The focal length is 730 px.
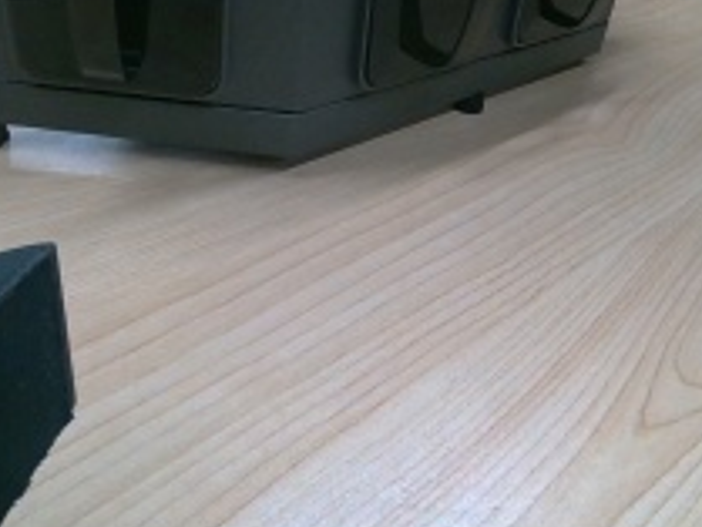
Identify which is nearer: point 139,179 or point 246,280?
point 246,280

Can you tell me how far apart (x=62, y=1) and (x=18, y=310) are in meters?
0.249

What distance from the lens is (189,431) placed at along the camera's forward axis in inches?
8.62

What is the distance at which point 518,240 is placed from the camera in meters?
0.321

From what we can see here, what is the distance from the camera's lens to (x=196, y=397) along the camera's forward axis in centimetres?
23.0

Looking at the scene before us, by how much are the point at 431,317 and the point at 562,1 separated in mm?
242

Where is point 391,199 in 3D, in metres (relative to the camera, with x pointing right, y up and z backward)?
(0.019, 0.030, -0.337)

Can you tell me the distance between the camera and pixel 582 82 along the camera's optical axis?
1.595ft

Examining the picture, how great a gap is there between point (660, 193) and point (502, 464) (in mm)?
208

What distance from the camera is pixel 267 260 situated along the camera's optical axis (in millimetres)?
290

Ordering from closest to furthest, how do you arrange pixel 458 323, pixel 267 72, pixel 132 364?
pixel 132 364
pixel 458 323
pixel 267 72

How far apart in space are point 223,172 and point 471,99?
6.38 inches

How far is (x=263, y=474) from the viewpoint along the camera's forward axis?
0.210 m

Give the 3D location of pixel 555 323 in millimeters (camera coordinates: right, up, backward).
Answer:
(77, -23, -278)

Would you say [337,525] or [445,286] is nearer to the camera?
[337,525]

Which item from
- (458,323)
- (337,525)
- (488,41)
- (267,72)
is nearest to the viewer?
(337,525)

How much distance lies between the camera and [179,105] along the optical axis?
0.325 meters

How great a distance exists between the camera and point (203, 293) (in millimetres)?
269

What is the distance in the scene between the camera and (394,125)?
387 mm

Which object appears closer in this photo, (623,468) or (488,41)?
(623,468)

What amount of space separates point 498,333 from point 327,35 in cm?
14.7

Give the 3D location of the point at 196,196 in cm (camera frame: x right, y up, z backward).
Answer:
(-6.8, 3.0, -32.1)

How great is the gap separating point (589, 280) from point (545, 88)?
0.677ft
